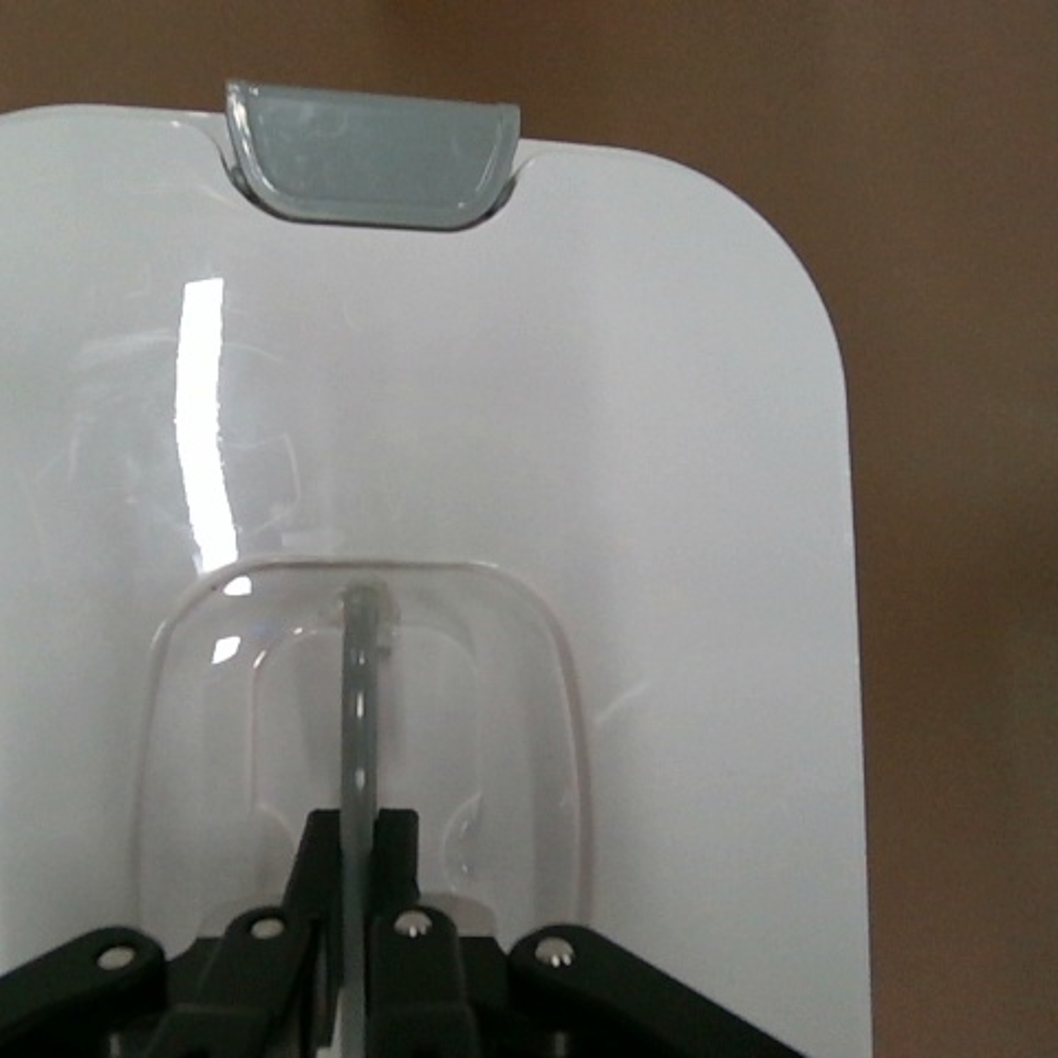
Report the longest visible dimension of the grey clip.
6.2cm
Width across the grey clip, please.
2.8cm
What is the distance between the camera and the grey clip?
18.7cm
